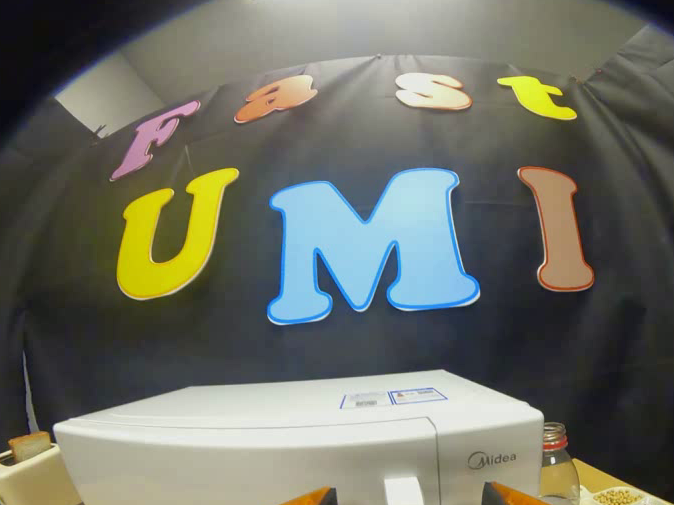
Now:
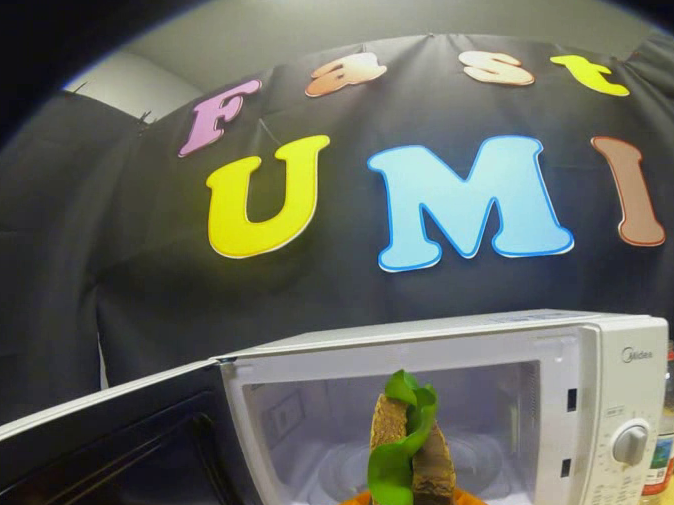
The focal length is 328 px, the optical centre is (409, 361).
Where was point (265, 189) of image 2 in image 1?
[171, 225]
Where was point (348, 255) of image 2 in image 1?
[242, 302]
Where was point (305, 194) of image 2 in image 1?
[205, 234]
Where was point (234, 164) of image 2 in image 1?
[150, 195]
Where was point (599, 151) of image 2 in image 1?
[526, 184]
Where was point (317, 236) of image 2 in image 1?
[215, 279]
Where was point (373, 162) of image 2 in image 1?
[275, 200]
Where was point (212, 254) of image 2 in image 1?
[118, 293]
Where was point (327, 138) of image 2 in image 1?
[237, 171]
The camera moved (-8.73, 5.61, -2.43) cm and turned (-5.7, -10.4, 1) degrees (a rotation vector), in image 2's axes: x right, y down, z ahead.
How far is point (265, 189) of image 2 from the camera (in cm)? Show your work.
In image 1: (171, 225)
Lens distortion: too large to triangulate
Estimated depth ≈ 53.4 cm
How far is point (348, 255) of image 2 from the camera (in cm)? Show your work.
In image 1: (242, 302)
Lens distortion: too large to triangulate
Estimated depth ≈ 54.4 cm
